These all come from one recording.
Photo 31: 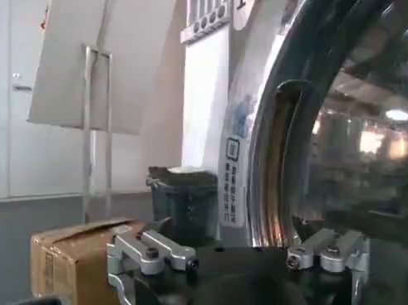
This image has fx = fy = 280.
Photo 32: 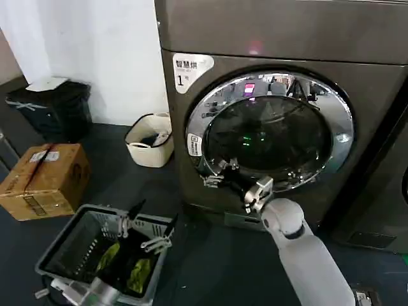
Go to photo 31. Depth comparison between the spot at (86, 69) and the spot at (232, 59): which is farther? The spot at (86, 69).
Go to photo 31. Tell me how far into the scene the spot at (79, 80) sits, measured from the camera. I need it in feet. About 4.0 ft.
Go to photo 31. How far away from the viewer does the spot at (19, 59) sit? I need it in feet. About 7.7 ft.
